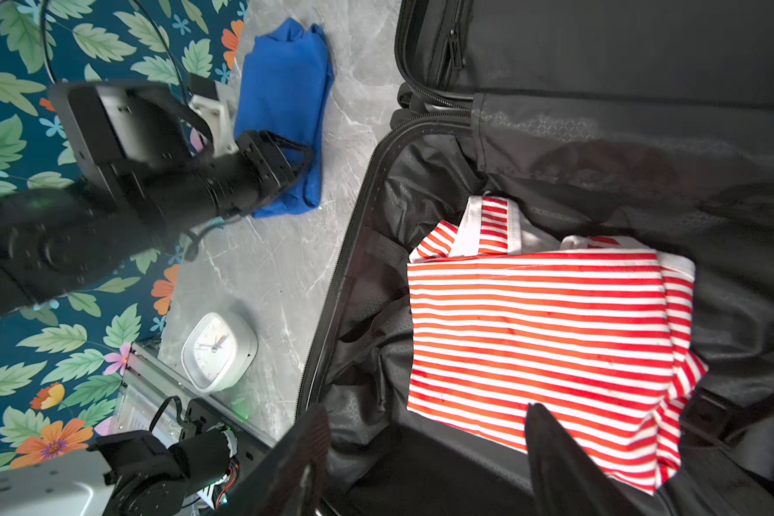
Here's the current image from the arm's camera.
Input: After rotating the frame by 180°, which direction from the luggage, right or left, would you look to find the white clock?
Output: right
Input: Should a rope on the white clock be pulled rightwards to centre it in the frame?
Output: yes
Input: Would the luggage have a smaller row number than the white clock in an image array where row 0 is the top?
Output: yes
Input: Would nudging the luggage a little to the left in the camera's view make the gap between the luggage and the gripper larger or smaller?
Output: smaller
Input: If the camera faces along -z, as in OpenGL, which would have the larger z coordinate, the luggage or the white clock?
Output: the luggage
